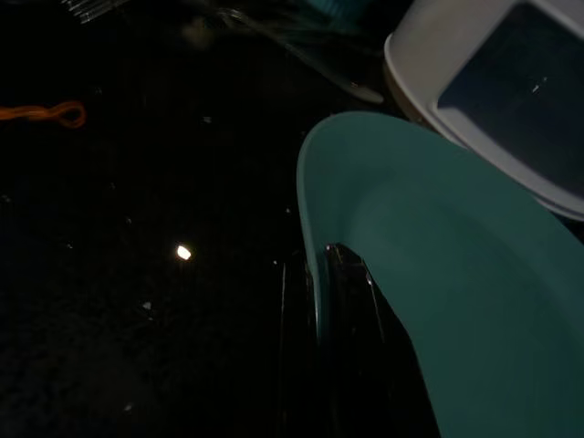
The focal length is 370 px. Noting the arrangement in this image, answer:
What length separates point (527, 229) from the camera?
192 mm

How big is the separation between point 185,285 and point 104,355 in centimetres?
4.1

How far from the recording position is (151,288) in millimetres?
153

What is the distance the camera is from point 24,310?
0.129m

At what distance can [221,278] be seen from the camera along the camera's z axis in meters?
0.169

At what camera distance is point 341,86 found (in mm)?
326

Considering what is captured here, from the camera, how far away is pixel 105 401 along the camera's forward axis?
122mm

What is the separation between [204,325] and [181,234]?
46 mm

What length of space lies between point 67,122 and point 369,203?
0.154 metres

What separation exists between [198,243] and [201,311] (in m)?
0.035

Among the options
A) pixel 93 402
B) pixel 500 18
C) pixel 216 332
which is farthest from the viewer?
pixel 500 18

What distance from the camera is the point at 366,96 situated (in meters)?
0.331

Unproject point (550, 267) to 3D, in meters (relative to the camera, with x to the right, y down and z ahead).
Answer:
(0.129, 0.025, 0.185)

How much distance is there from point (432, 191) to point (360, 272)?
0.368 ft

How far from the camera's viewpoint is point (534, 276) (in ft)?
0.606

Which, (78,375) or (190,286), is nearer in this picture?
(78,375)

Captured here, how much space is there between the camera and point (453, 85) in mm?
291

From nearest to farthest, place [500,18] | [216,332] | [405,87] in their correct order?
[216,332] → [500,18] → [405,87]

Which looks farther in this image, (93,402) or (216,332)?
(216,332)

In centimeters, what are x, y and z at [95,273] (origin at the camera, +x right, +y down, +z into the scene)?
(-7.9, 2.2, 14.7)

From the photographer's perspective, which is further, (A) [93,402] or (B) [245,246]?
(B) [245,246]

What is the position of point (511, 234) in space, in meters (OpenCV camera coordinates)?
(0.114, 0.009, 0.192)

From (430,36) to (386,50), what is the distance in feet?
0.178
